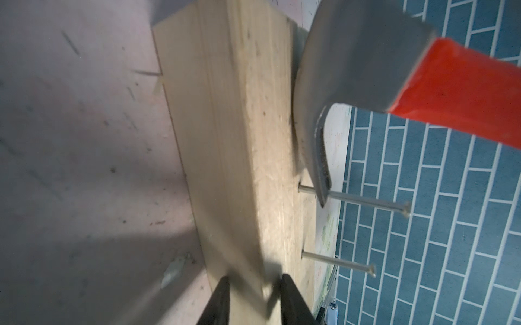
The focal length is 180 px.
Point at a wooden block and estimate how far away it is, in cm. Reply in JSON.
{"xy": [232, 178], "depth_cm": 6.7}
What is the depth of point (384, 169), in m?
0.524
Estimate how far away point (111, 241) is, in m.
0.064
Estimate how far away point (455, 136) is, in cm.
43.5
